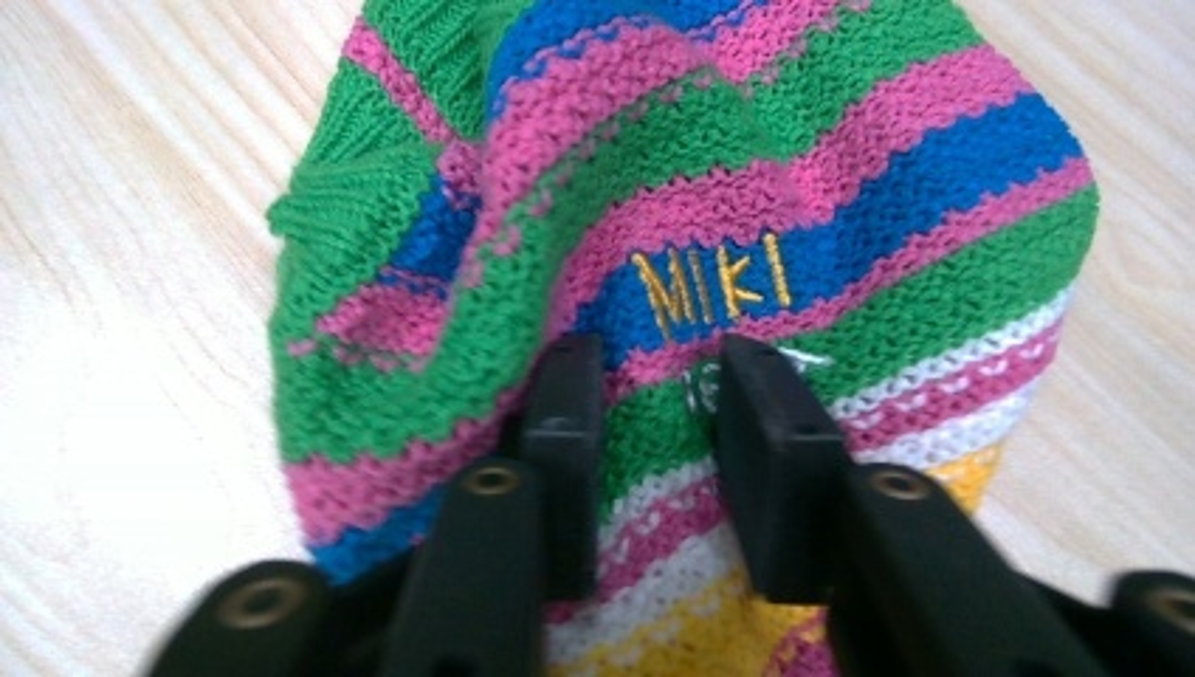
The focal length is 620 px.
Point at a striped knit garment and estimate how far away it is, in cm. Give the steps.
Location: (706, 212)
Edges: (271, 338), (1055, 338)
Span in the image = 1055 - 271 = 784 px
Real span ≈ 11.7 cm
Depth = focal length * real span / span in the image = 620 * 11.7 / 784 = 9.3 cm
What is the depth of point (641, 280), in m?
0.097
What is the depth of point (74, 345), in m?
0.112
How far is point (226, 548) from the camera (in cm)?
10.7
